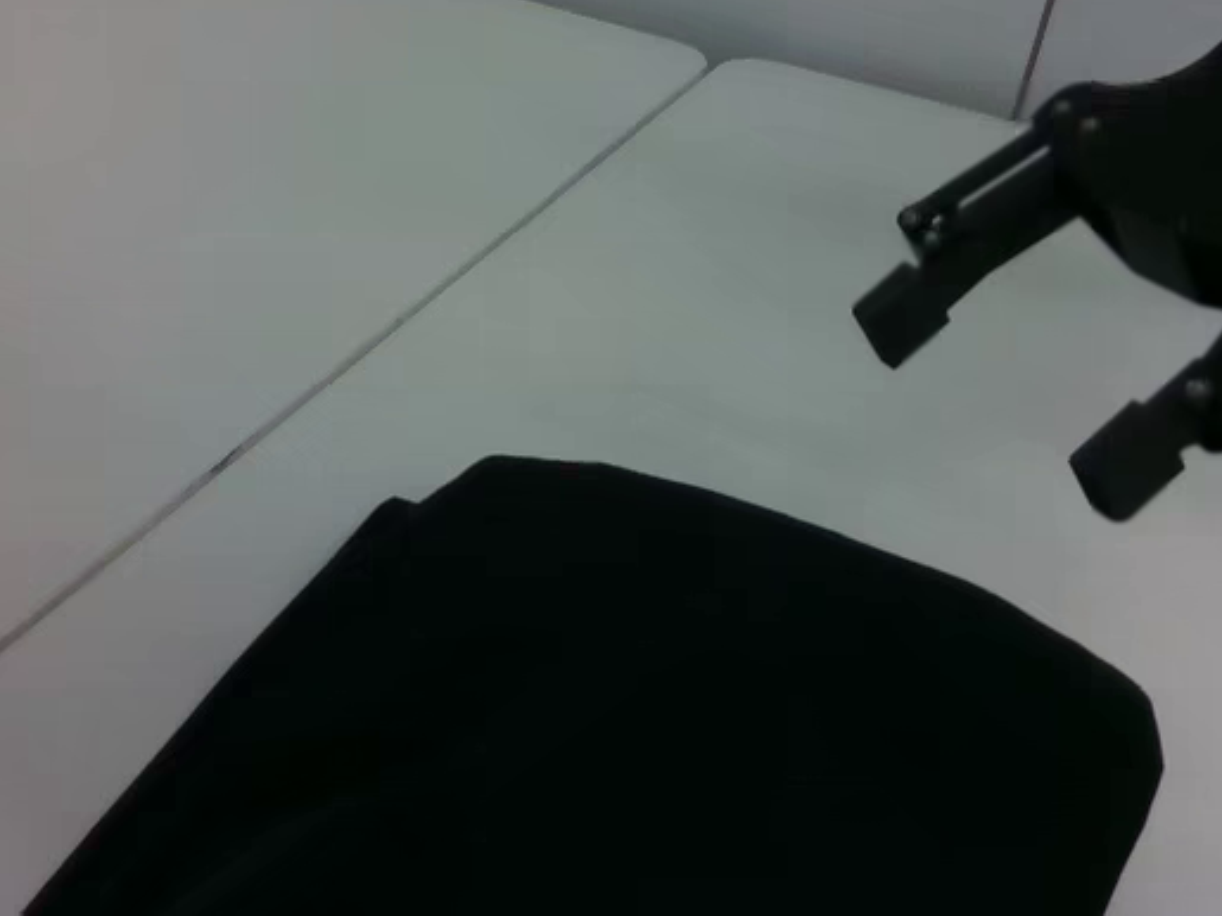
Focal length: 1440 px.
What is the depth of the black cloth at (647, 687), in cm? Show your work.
True size ≈ 25.2 cm
Opposite edges: (217, 687), (1135, 687)
Size in the image = 1135 - 217 = 918 px
Distance from the camera = focal length × true size / size in the image = 1440 × 25.2 / 918 = 39.5 cm
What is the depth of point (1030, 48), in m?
0.738
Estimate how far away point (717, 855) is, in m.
0.345
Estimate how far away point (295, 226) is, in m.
0.599
